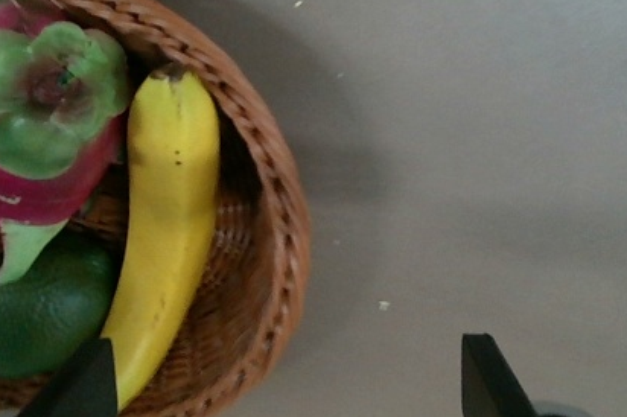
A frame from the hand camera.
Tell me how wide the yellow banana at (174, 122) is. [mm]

36 millimetres

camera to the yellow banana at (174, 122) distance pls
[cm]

22.4 centimetres

